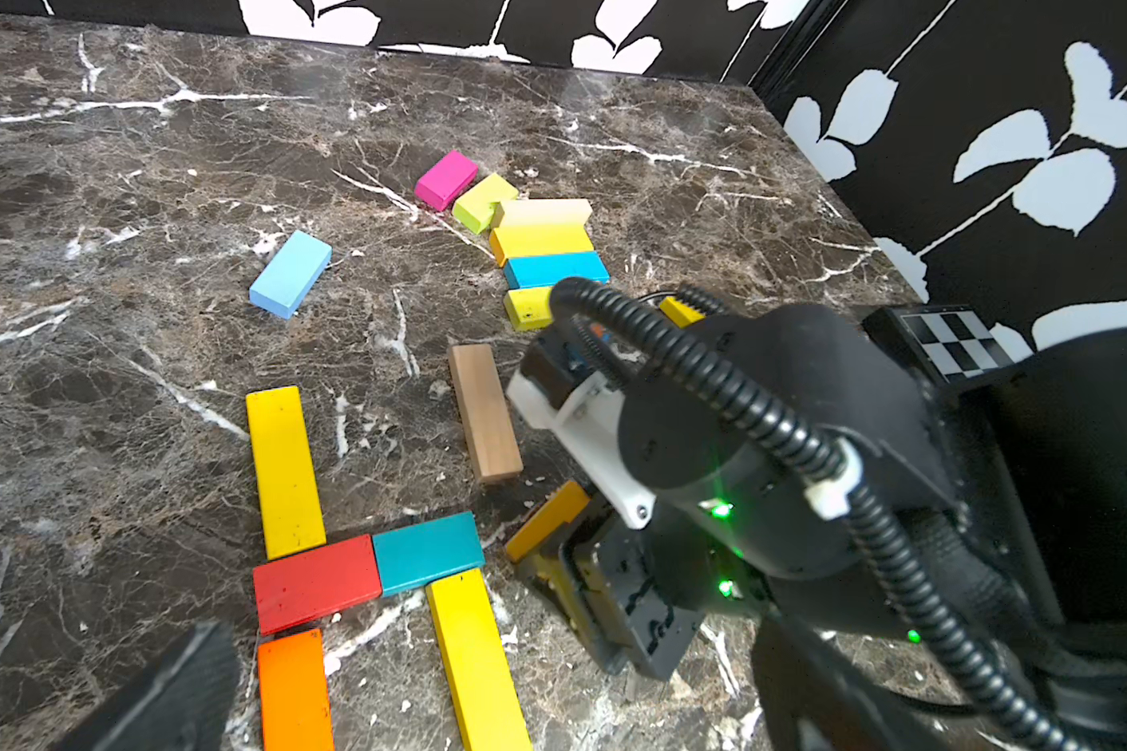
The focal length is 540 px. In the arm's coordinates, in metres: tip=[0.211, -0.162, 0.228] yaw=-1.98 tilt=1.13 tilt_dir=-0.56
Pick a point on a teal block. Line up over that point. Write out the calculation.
Teal block: pixel (427, 553)
Spot straight below the gripper: (352, 716)
Gap right in the picture ≈ 0.029 m
Gap up in the picture ≈ 0.071 m
Picture right, in the arm's axes = (cos(yaw), sin(yaw)) = (cos(-1.98), sin(-1.98)) = (-0.398, -0.917)
Picture up, in the arm's axes = (-sin(yaw), cos(yaw)) = (0.917, -0.398)
Move = gap right · picture right + gap up · picture up = 0.029 · (-0.398, -0.917) + 0.071 · (0.917, -0.398) = (0.054, -0.055) m
New position = tip + move = (0.211, -0.162) + (0.054, -0.055) = (0.265, -0.217) m
Length of the move = √(0.054² + (-0.055)²) = 0.077 m
Already lined up (within 0.02 m)? 0.077 ≥ 0.02, so no
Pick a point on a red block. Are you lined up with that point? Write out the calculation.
Red block: pixel (315, 583)
Spot straight below the gripper: (352, 716)
Gap right in the picture ≈ -0.028 m
Gap up in the picture ≈ 0.052 m
Picture right, in the arm's axes = (cos(yaw), sin(yaw)) = (cos(-1.98), sin(-1.98)) = (-0.398, -0.917)
Picture up, in the arm's axes = (-sin(yaw), cos(yaw)) = (0.917, -0.398)
Move = gap right · picture right + gap up · picture up = -0.028 · (-0.398, -0.917) + 0.052 · (0.917, -0.398) = (0.059, 0.005) m
New position = tip + move = (0.211, -0.162) + (0.059, 0.005) = (0.270, -0.157) m
Length of the move = √(0.059² + 0.005²) = 0.059 m
Lined up (within 0.02 m)? 0.059 ≥ 0.02, so no
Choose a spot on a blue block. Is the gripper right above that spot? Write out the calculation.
Blue block: pixel (289, 275)
Spot straight below the gripper: (352, 716)
Gap right in the picture ≈ -0.077 m
Gap up in the picture ≈ 0.234 m
Picture right, in the arm's axes = (cos(yaw), sin(yaw)) = (cos(-1.98), sin(-1.98)) = (-0.398, -0.917)
Picture up, in the arm's axes = (-sin(yaw), cos(yaw)) = (0.917, -0.398)
Move = gap right · picture right + gap up · picture up = -0.077 · (-0.398, -0.917) + 0.234 · (0.917, -0.398) = (0.245, -0.023) m
New position = tip + move = (0.211, -0.162) + (0.245, -0.023) = (0.456, -0.185) m
Length of the move = √(0.245² + (-0.023)²) = 0.246 m
Lined up (within 0.02 m)? 0.246 ≥ 0.02, so no
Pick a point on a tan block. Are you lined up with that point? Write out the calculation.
Tan block: pixel (484, 413)
Spot straight below the gripper: (352, 716)
Gap right in the picture ≈ 0.061 m
Gap up in the picture ≈ 0.157 m
Picture right, in the arm's axes = (cos(yaw), sin(yaw)) = (cos(-1.98), sin(-1.98)) = (-0.398, -0.917)
Picture up, in the arm's axes = (-sin(yaw), cos(yaw)) = (0.917, -0.398)
Move = gap right · picture right + gap up · picture up = 0.061 · (-0.398, -0.917) + 0.157 · (0.917, -0.398) = (0.120, -0.118) m
New position = tip + move = (0.211, -0.162) + (0.120, -0.118) = (0.331, -0.280) m
Length of the move = √(0.120² + (-0.118)²) = 0.168 m
Lined up (within 0.02 m)? 0.168 ≥ 0.02, so no
